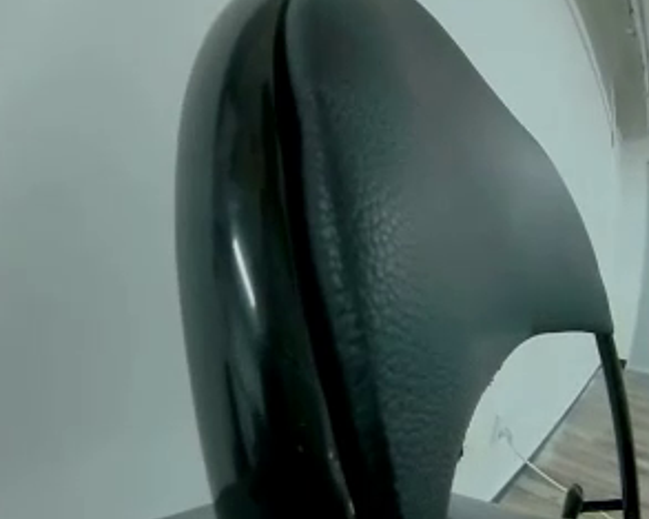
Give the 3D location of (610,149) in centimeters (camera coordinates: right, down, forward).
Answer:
(181.6, -78.7, 175.9)

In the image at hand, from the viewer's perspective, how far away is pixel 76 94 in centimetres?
20.3

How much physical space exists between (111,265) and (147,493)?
0.201 meters

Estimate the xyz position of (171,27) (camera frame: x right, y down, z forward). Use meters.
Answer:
(-0.122, -0.190, 0.240)

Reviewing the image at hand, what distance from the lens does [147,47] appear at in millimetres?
231

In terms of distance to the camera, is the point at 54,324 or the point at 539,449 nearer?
the point at 54,324

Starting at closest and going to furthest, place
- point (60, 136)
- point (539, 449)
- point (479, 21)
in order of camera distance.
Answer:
point (60, 136) < point (479, 21) < point (539, 449)

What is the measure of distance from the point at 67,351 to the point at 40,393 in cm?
3.8

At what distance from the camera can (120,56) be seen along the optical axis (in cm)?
21.9

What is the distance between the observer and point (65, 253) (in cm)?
21.2

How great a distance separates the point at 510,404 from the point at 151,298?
2.691ft

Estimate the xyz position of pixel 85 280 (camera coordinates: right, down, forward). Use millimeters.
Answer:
(-176, 10, 220)

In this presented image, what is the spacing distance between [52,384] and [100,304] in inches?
2.79

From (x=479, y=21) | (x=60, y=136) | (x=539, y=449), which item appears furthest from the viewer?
(x=539, y=449)

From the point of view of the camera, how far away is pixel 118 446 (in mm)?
225

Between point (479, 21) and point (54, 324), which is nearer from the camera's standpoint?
point (54, 324)

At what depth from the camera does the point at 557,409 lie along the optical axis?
109.7cm

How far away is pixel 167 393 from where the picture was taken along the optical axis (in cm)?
25.4

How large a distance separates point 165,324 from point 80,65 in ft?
0.677

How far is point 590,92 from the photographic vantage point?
134.6cm

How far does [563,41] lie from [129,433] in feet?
5.517

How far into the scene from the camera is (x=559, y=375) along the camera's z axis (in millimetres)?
1028
